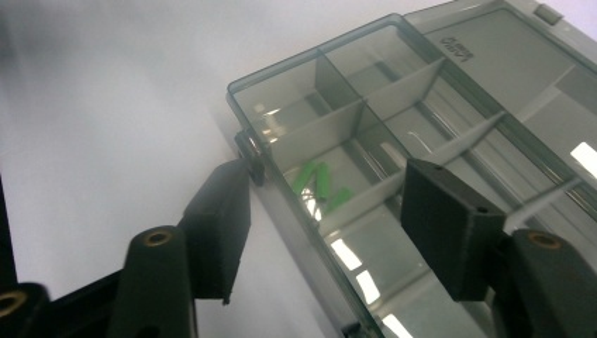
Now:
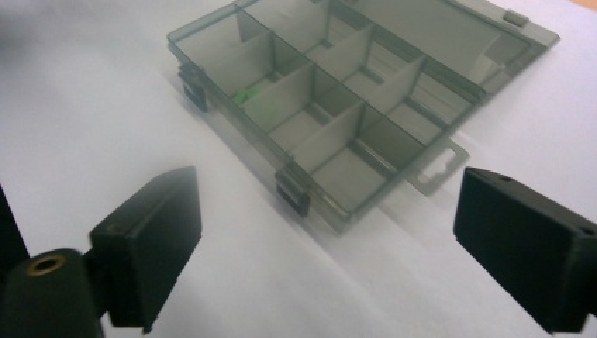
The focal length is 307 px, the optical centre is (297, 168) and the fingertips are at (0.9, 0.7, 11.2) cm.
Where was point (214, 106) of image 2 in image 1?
[272, 179]
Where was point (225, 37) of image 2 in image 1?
[298, 82]
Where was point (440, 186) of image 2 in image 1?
out of view
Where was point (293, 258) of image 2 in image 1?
out of view
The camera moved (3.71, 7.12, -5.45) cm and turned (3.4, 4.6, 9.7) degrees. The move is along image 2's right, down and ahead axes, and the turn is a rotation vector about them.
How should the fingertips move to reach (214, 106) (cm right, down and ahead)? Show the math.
In image 1: (272, 179)
Lens distortion: small
Corrected for the turn = (272, 179) rotated by (-3.4, -4.6, -9.7) degrees = (251, 204)
Parallax in y = 204 - 106 = 98 px
Pixels from centre = 204 - 168 = 36 px
Depth = (focal length × move down - pixels from centre × move ahead) / parallax = (307 × 7.12 - 36 × (-5.45)) / 98 = (2185.84 - (-196.2)) / 98 = 2382.04 / 98 = 24.3 cm
Right of the camera = (x - centre x) × depth / focal length = (214 - 297) × 24.3 / 307 = -6.6 cm
Down from the camera = (y - centre y) × depth / focal length = (106 - 168) × 24.3 / 307 = -4.9 cm
From the fingertips = (right, down, depth) - fingertips = (-6.6, -4.9, 24.3) - (0.9, 0.7, 11.2) = (-7.5, -5.6, 13.1) cm
If I closed now, would that point be between the fingertips? no
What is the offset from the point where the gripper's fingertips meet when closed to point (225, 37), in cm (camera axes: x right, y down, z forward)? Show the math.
In image 1: (298, 82)
Lens distortion: small
Corrected for the turn = (298, 82) rotated by (-3.4, -4.6, -9.7) degrees = (261, 104)
Parallax in y = 104 - 37 = 67 px
Pixels from centre = 104 - 168 = -64 px
Depth = (focal length × move down - pixels from centre × move ahead) / parallax = (307 × 7.12 - (-64) × (-5.45)) / 67 = (2185.84 - 348.8) / 67 = 1837.04 / 67 = 27.4 cm
Right of the camera = (x - centre x) × depth / focal length = (225 - 297) × 27.4 / 307 = -6.4 cm
Down from the camera = (y - centre y) × depth / focal length = (37 - 168) × 27.4 / 307 = -11.7 cm
From the fingertips = (right, down, depth) - fingertips = (-6.4, -11.7, 27.4) - (0.9, 0.7, 11.2) = (-7.3, -12.4, 16.2) cm
If I closed now, would that point be between the fingertips? no
